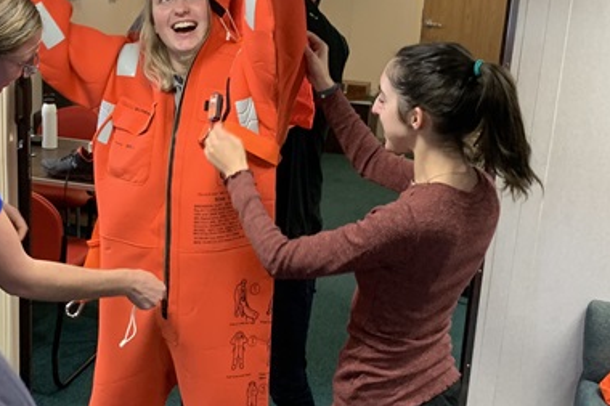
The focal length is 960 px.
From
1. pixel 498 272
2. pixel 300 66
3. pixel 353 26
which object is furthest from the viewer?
pixel 353 26

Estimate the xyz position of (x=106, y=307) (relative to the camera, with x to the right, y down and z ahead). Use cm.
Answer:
(-48, 25, 228)

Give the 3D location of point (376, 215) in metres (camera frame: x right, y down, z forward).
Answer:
(0.13, 0.02, 1.80)

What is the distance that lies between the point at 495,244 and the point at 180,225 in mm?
1005

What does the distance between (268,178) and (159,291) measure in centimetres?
37

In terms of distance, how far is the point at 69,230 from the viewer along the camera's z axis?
14.7ft

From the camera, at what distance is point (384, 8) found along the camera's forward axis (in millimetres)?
7264

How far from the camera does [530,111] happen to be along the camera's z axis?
104 inches

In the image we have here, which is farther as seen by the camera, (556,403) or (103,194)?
(556,403)

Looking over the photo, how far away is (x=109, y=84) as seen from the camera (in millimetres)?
2269

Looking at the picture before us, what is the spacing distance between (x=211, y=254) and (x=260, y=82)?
40 centimetres

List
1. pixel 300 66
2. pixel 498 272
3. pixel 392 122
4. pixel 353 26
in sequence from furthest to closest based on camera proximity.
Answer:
pixel 353 26, pixel 498 272, pixel 300 66, pixel 392 122

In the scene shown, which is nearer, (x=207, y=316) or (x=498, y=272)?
(x=207, y=316)

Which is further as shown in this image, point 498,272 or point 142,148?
point 498,272

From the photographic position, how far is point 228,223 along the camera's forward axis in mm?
2175

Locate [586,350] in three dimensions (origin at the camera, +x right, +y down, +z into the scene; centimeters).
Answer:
(77, 41, 273)

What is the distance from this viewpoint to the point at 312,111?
2.45 metres

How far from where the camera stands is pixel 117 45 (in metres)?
2.28

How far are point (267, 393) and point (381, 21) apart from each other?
534 centimetres

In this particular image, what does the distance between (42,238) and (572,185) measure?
1.79 metres

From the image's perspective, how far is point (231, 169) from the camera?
6.59ft

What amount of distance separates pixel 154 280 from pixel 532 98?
1.18m

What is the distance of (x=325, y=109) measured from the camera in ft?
7.62
